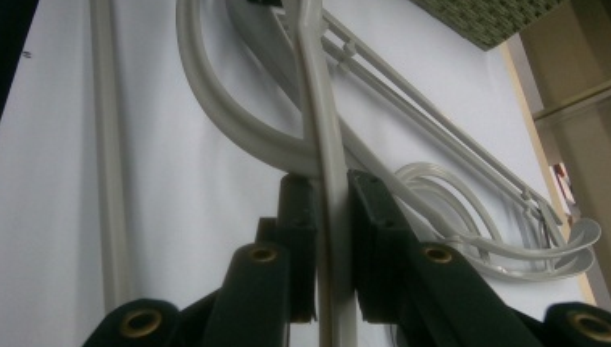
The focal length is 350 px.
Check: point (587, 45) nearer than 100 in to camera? yes
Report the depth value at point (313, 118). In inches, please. 3.6 in
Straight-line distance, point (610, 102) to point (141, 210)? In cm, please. 165.5 cm
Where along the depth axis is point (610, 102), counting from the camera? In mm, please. 1289 mm
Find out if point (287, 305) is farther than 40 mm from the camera yes
